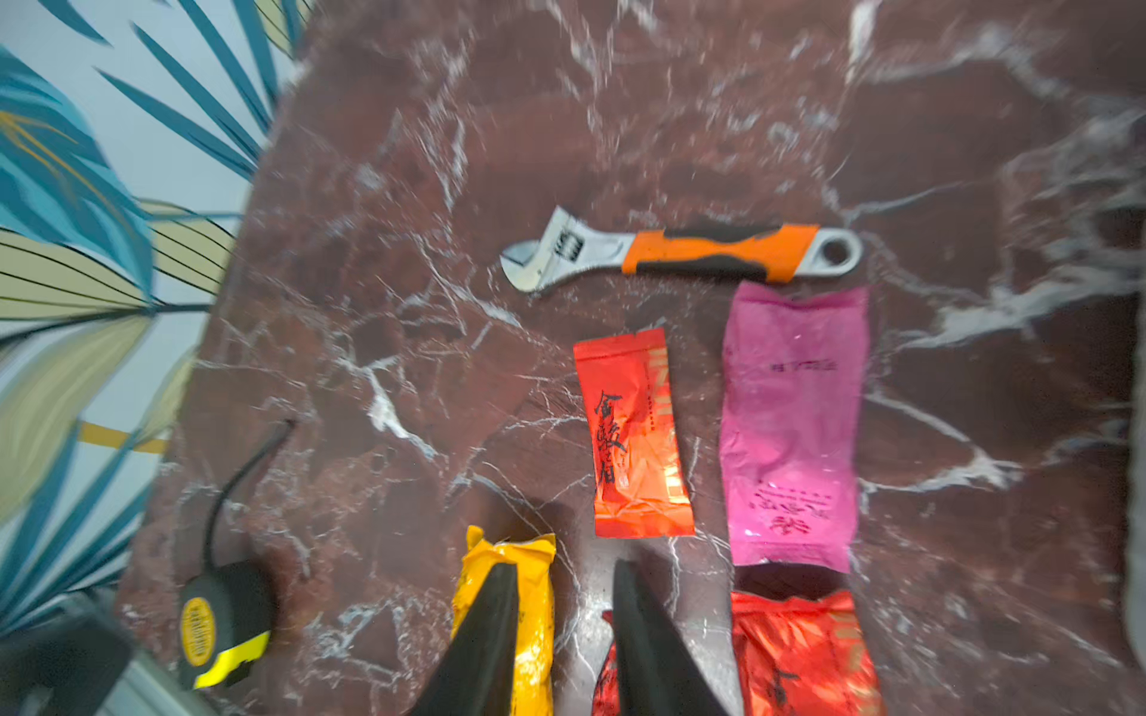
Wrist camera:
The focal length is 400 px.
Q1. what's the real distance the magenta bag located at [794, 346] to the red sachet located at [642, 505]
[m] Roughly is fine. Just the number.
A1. 0.11

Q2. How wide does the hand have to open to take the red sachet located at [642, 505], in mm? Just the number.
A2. 46

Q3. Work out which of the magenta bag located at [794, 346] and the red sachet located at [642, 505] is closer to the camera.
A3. magenta bag

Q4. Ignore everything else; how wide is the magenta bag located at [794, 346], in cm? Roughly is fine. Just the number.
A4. 6

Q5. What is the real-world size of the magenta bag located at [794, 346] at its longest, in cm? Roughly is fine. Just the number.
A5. 12

